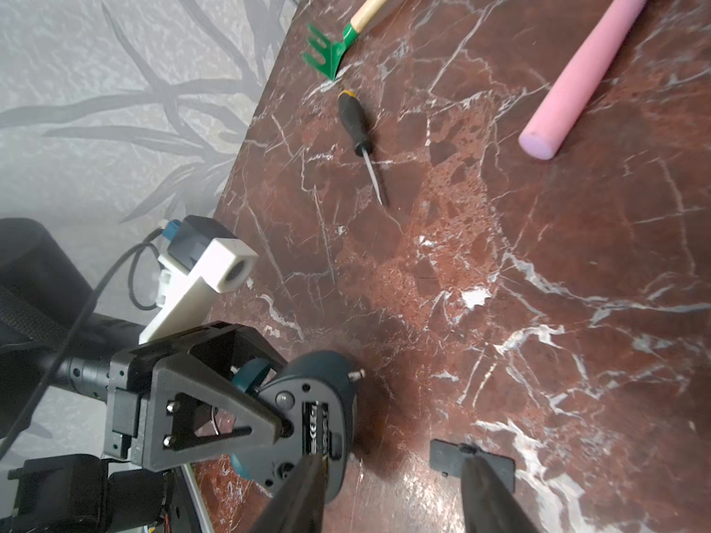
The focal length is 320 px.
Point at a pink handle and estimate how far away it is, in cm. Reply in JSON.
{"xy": [550, 125], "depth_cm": 20.2}
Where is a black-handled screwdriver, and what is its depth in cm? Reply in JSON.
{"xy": [351, 113], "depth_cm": 34.7}
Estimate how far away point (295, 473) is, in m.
0.083
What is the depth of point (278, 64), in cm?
56.7
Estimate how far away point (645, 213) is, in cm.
17.8
